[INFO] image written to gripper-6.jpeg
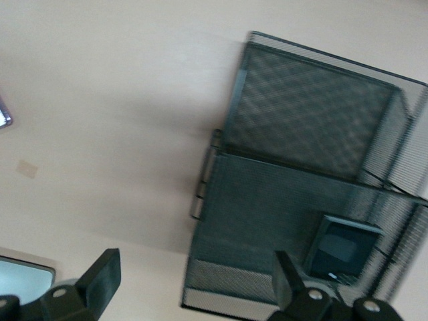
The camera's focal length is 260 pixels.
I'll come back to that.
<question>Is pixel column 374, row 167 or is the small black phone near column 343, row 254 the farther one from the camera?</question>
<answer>pixel column 374, row 167</answer>
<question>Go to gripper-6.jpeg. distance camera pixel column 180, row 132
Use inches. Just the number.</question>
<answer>16.0</answer>
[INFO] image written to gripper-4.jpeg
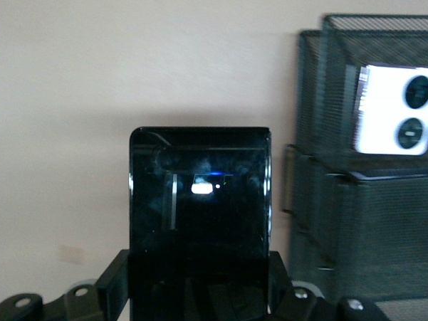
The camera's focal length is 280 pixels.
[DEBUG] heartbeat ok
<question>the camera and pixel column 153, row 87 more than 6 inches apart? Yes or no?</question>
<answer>yes</answer>
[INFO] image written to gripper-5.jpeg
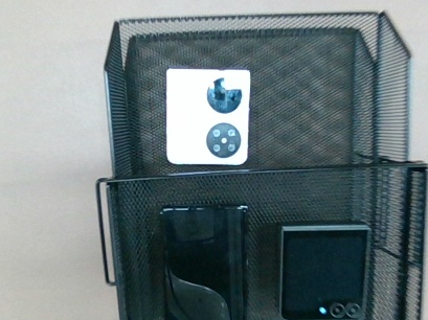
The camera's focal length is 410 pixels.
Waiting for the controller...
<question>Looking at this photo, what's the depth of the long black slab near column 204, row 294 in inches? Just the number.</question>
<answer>13.1</answer>
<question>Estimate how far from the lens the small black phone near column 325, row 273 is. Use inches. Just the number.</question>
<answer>13.0</answer>
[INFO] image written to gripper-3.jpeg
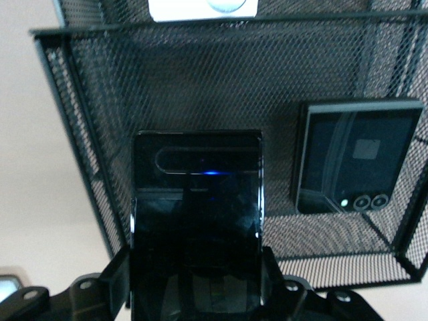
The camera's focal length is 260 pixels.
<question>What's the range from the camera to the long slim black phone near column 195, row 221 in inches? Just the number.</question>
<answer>5.6</answer>
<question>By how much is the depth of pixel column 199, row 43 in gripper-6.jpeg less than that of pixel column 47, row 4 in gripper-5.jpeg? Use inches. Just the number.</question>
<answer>2.4</answer>
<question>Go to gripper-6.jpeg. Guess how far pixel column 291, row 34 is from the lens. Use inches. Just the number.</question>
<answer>14.6</answer>
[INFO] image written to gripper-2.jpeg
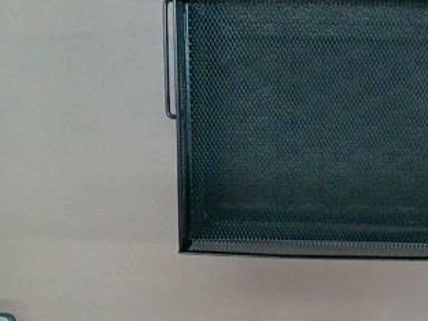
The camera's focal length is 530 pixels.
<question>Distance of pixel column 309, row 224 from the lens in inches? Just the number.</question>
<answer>20.9</answer>
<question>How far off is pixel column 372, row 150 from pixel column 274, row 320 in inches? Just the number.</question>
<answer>8.5</answer>
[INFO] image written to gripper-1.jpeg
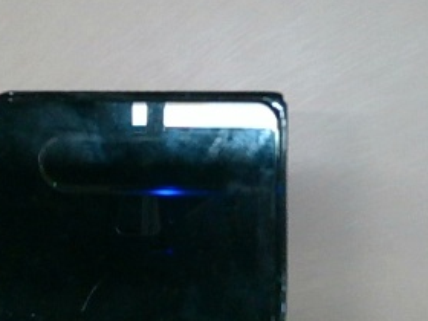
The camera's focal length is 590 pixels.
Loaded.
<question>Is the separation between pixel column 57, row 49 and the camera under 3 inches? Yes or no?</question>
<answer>no</answer>
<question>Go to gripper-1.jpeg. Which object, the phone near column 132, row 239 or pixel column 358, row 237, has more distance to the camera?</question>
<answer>pixel column 358, row 237</answer>
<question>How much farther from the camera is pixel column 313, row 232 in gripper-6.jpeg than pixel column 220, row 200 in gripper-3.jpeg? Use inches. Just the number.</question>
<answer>7.3</answer>
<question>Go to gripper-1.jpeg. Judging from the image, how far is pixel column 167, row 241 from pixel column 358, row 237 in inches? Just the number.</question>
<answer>2.6</answer>
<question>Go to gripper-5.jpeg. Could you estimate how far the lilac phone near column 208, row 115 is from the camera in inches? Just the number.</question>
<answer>14.5</answer>
